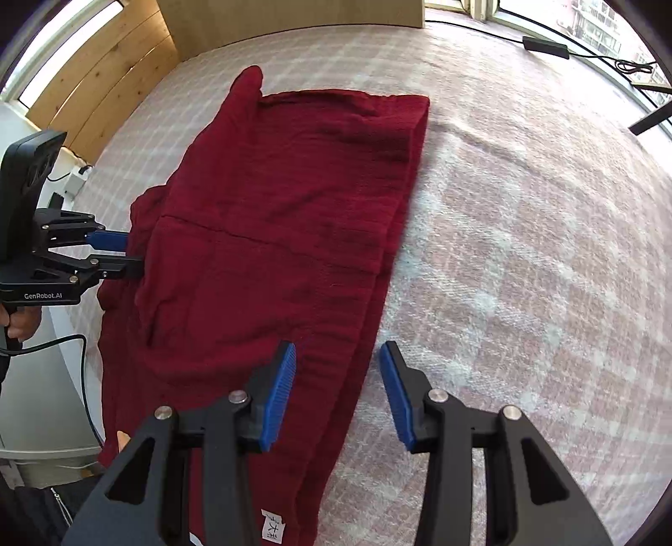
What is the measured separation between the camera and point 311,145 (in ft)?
0.532

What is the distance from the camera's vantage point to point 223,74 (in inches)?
9.92

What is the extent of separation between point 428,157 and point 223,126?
159 mm

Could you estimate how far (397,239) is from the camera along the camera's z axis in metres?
0.132

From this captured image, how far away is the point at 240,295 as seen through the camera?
14.4cm

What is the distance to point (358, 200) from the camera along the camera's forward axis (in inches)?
5.56

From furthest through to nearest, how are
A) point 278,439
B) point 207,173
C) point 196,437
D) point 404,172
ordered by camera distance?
point 207,173 → point 404,172 → point 278,439 → point 196,437

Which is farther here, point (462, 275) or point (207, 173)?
point (207, 173)

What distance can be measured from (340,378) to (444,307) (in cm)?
6.1

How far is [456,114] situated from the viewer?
0.145 metres

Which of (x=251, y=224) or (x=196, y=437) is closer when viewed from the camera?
(x=196, y=437)

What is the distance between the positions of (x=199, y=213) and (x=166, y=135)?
20.3 centimetres

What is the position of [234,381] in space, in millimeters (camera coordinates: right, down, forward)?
(-58, 56, 132)

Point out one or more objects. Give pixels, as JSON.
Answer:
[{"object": "white label", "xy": [272, 525]}]

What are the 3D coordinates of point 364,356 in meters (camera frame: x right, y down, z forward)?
(0.013, 0.036, 0.122)

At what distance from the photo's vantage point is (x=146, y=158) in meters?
0.241

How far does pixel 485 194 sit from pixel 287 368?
0.139m

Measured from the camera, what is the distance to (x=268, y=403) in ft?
0.248
